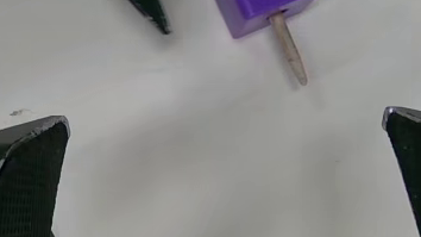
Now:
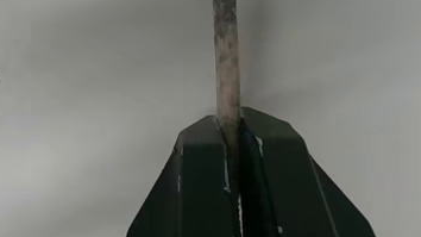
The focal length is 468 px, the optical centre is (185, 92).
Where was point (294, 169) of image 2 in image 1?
on the gripper
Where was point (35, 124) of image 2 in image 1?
out of view
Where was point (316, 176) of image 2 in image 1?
on the gripper
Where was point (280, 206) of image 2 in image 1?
on the gripper
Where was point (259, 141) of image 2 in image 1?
on the gripper
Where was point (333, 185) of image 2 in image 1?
on the gripper
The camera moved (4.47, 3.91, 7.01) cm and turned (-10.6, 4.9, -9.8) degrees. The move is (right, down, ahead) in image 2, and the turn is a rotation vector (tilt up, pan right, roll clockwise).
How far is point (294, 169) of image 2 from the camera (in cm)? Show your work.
In image 1: it moves with the camera, so can't triangulate
Estimated depth ≈ 7.1 cm
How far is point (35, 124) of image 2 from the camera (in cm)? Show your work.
In image 1: out of view, so can't triangulate
Estimated depth ≈ 10.3 cm
